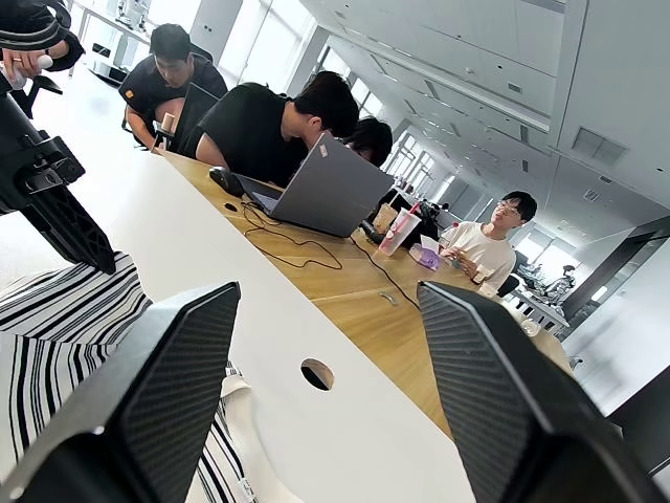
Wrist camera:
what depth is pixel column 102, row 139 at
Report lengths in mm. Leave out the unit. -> 629
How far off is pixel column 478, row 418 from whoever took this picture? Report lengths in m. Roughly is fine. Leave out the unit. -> 0.07
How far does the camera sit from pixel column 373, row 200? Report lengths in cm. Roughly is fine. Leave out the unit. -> 92
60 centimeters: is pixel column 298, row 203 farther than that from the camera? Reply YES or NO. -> YES
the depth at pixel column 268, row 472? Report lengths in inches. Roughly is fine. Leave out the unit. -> 10
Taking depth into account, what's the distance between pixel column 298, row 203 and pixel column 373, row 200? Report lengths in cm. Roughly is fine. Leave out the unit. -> 25
